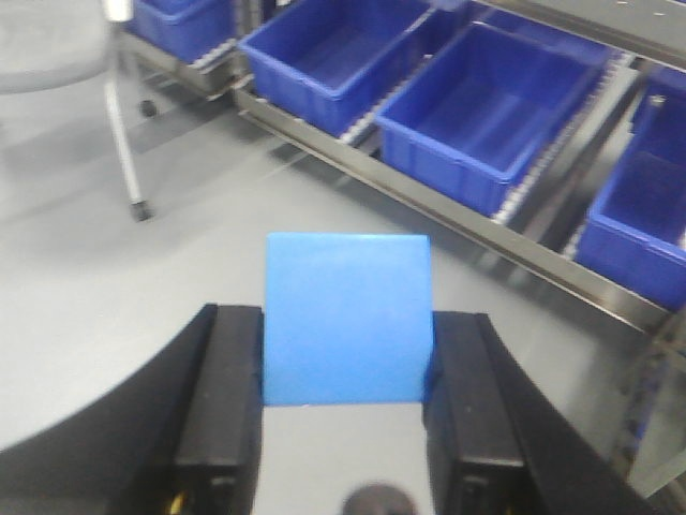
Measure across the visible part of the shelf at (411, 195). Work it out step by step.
True span ≈ 118.2 cm
Opposite edges: (238, 103), (657, 325)
Apparent span = √((657 − 238)² + (325 − 103)²) = 474 px
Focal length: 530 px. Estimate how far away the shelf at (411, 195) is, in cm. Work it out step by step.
Distance from the camera = focal length × true span / apparent span = 530 × 118.2 / 474 = 132.2 cm
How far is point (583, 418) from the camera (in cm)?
112.7
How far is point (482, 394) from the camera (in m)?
0.097
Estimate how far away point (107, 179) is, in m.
1.529
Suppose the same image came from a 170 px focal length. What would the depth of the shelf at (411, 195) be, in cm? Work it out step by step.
Distance from the camera = focal length × true span / apparent span = 170 × 118.2 / 474 = 42.4 cm
